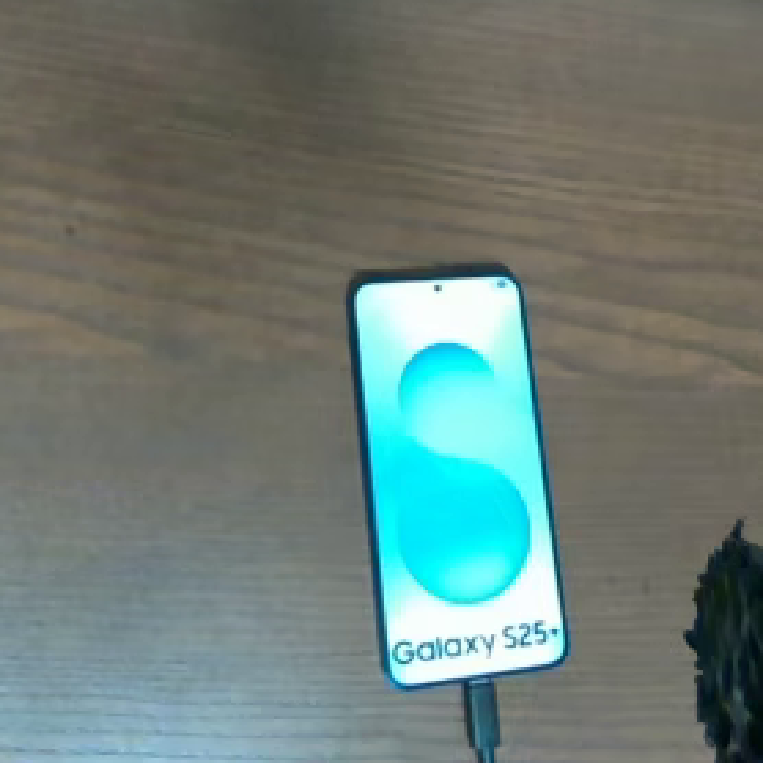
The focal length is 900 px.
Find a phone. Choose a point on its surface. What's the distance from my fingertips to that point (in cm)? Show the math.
Where the fingertips would meet: pixel (316, 588), depth ≈ 9.5 cm
Phone: pixel (462, 528), depth ≈ 34.9 cm
Forward = object depth - fingertip depth = 34.9 - 9.5 = 25.4 cm
Right of the fingertips ≈ 5.4 cm
Down from the fingertips ≈ 6.6 cm
Total distance = √(forward² + right² + down²) = √(25.4² + 5.4² + 6.6²) = 26.8 cm
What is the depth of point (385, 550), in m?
0.34
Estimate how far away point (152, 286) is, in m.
0.35
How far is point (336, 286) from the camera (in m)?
0.37
